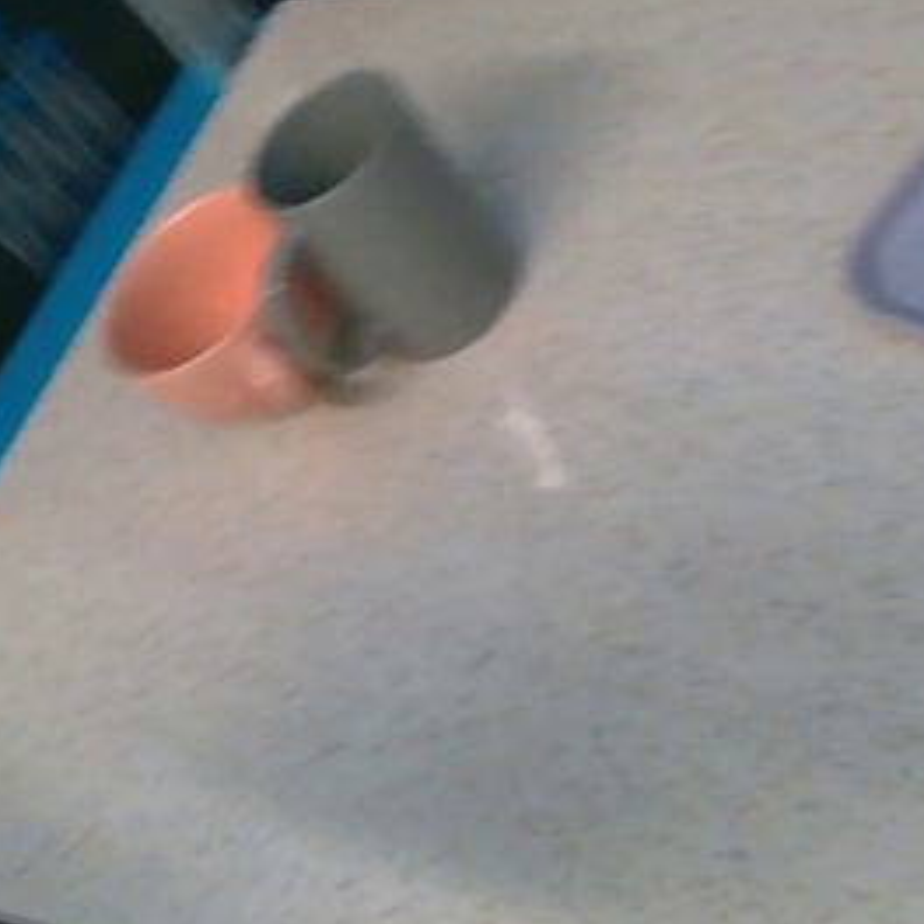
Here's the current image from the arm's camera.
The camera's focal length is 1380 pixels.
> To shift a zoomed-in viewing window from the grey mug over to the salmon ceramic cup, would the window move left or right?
left
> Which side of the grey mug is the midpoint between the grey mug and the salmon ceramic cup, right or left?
left
